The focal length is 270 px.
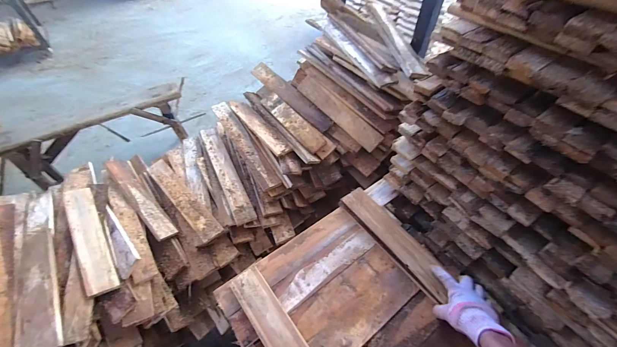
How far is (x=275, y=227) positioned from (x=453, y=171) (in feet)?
1.984

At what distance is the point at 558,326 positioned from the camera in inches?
21.15

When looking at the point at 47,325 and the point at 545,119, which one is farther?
the point at 47,325

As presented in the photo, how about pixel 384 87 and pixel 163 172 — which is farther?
pixel 163 172

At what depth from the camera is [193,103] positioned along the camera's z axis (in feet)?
7.227

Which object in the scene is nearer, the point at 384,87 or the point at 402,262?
the point at 402,262

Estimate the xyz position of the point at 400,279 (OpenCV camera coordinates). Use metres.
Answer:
(0.221, 0.256, 0.641)

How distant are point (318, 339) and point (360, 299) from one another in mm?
126

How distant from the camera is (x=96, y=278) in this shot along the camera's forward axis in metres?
0.729

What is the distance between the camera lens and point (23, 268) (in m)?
0.760

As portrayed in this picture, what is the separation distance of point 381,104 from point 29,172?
1845 mm

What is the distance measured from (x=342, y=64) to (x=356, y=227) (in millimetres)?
635

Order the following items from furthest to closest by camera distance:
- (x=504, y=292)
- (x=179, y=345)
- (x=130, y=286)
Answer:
(x=179, y=345) > (x=130, y=286) > (x=504, y=292)

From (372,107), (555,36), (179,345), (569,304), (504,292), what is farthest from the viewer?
(179,345)

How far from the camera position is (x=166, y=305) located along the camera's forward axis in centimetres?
79.5

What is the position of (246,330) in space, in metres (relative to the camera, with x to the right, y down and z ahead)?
(-0.134, 0.337, 0.574)

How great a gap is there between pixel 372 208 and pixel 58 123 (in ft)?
5.317

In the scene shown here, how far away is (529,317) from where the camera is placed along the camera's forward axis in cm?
58.2

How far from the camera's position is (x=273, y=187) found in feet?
3.115

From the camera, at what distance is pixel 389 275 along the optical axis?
65.2cm

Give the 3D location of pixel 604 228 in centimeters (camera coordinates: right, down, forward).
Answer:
(43.9, 8.2, 39.6)

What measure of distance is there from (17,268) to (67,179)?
0.299 meters

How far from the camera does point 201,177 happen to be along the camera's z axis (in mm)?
1041
